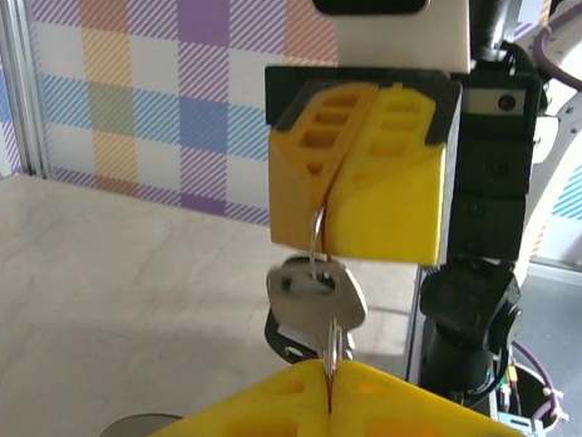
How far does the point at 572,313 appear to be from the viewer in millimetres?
624

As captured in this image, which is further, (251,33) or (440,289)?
(251,33)

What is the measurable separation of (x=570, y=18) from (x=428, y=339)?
348 millimetres

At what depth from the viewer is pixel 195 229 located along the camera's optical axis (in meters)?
0.76

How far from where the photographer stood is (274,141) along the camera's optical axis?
0.14 m

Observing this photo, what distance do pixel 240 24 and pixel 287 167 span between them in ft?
2.24

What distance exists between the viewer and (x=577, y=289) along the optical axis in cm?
67.5

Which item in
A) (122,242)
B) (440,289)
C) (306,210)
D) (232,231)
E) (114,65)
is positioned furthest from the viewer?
(114,65)

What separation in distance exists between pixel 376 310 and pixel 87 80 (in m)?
0.63

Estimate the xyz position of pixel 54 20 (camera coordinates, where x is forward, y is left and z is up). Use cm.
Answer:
(83.3, 39.3, 33.0)

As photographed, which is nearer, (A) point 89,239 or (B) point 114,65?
(A) point 89,239

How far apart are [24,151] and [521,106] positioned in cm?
96.0

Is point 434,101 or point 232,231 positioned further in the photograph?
point 232,231

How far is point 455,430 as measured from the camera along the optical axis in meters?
0.07

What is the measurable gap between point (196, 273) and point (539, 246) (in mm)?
516

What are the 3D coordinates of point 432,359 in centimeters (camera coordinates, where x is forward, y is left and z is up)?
(48.3, -14.0, -14.0)

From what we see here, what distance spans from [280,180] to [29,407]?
435 mm

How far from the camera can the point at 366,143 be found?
12.8 cm

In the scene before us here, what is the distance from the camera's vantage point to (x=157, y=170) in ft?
2.96

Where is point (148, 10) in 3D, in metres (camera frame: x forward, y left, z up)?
(0.779, 0.223, 0.327)

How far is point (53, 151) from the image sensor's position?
95.1 cm

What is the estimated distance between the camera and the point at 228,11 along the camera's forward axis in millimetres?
741

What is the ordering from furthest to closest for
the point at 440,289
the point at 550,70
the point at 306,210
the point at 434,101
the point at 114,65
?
the point at 114,65 → the point at 440,289 → the point at 550,70 → the point at 434,101 → the point at 306,210
